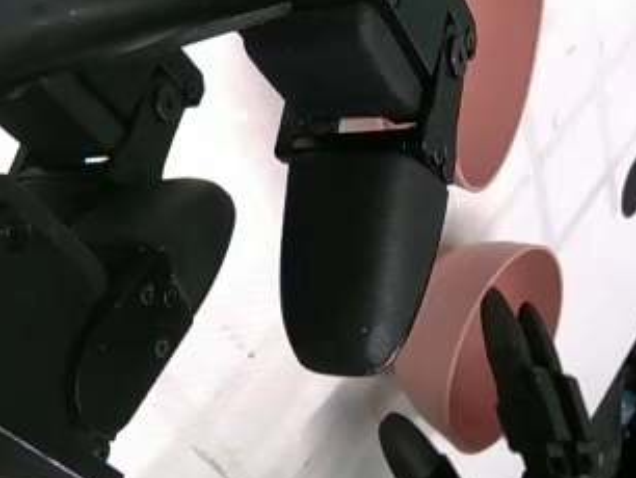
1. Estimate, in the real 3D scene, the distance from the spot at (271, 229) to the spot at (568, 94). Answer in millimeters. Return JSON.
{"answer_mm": 278}
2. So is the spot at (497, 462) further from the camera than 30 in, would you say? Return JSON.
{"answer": false}
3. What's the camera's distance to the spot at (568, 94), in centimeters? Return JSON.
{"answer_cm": 54.3}
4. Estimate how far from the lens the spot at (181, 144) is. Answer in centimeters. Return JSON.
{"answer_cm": 30.6}
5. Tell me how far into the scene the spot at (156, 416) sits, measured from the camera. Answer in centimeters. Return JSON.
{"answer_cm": 34.4}
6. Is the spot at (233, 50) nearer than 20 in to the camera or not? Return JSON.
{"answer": true}
